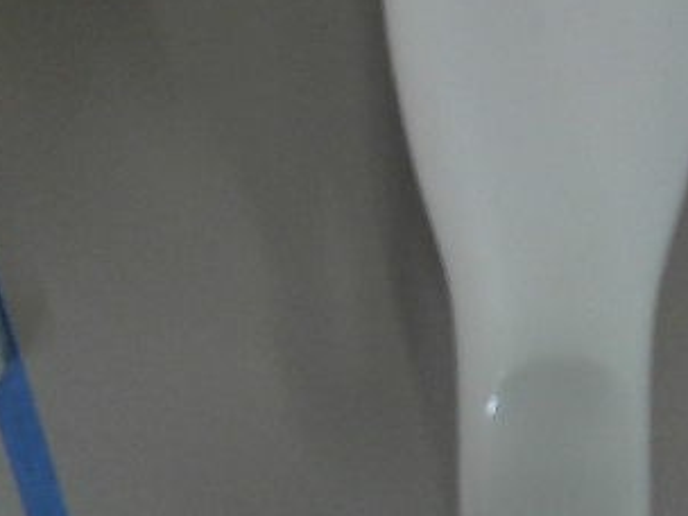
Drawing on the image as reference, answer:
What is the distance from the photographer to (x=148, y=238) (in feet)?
0.711

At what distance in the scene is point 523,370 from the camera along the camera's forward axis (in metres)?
0.157

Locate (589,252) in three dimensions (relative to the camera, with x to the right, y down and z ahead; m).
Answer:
(0.036, -0.001, 0.154)

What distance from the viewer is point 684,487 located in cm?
21.4

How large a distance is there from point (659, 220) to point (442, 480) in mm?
88

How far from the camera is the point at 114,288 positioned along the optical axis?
223mm

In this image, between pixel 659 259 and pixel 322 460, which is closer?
pixel 659 259

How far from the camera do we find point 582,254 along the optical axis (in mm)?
154

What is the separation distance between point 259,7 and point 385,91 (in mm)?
28

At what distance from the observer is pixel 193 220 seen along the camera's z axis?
21.3cm

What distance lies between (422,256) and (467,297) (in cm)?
4.7

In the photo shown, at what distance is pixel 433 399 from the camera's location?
0.217 m

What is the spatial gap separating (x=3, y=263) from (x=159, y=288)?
1.30 inches

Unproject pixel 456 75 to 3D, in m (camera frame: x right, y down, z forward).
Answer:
(0.016, -0.027, 0.151)

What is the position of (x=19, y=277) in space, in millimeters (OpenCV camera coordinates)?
(-66, 3, 226)

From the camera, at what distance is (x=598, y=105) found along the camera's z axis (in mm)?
148

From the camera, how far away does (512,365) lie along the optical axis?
15.7 cm

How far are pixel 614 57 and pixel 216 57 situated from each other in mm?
82

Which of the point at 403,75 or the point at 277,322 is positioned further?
the point at 277,322

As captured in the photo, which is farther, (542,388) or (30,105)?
(30,105)
